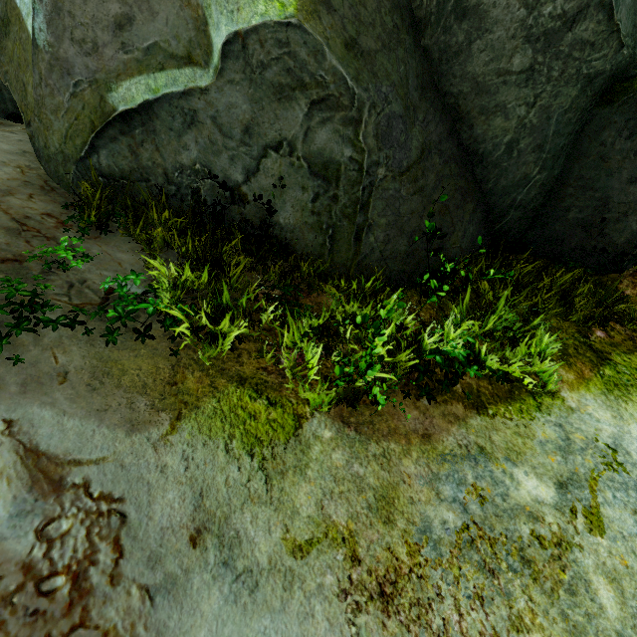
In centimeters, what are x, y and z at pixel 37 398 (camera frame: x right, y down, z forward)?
(-197, 56, 223)

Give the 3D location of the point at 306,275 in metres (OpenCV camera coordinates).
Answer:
(-0.15, -0.52, 3.81)

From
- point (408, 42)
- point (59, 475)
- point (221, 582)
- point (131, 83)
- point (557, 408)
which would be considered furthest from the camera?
point (408, 42)

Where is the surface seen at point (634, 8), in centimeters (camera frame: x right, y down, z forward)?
(336, -330, 339)

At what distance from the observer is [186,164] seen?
12.6 ft

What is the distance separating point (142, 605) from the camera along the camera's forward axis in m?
1.75

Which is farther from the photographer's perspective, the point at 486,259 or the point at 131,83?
the point at 486,259

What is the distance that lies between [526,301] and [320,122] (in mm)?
3056

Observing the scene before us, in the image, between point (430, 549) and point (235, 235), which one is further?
point (235, 235)

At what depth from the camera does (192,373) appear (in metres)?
2.63

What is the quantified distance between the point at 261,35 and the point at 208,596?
175 inches

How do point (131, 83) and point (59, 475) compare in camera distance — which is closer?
point (59, 475)

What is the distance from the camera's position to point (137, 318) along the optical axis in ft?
9.37

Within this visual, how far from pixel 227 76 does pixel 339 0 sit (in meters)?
1.33

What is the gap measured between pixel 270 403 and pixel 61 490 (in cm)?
141

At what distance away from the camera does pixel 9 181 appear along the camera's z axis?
346 centimetres

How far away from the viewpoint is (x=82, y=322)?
2.55 metres

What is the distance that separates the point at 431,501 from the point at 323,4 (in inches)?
177

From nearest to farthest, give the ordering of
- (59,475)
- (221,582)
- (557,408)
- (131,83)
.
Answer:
(221,582), (59,475), (557,408), (131,83)

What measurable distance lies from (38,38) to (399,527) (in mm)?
5831

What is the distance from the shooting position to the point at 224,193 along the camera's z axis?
394 centimetres

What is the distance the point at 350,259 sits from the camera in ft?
12.5

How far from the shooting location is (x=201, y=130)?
360 centimetres
